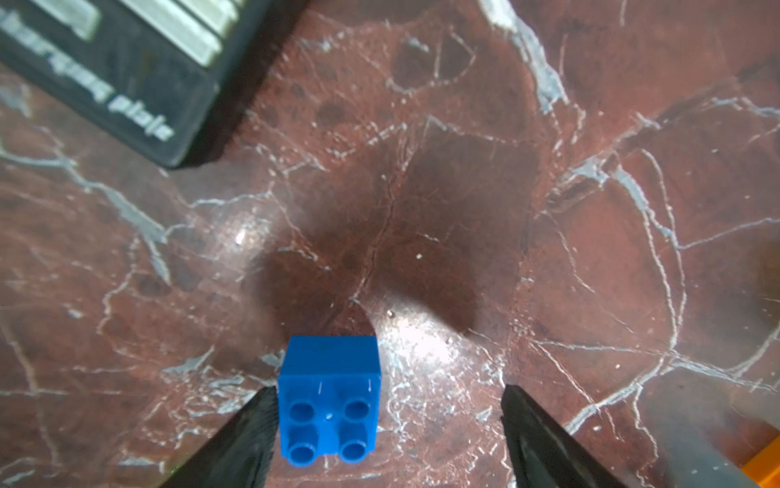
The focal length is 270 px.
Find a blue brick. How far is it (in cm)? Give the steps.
Location: (331, 373)
Edge pixels: (278, 401), (378, 401)
Apparent size = 378 - 278 = 100 px
Real size ≈ 3.0 cm
Distance = focal length * real size / apparent size = 270 * 3.0 / 100 = 8.1 cm
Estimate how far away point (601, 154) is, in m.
0.094
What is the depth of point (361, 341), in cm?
10.0
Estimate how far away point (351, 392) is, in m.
0.085
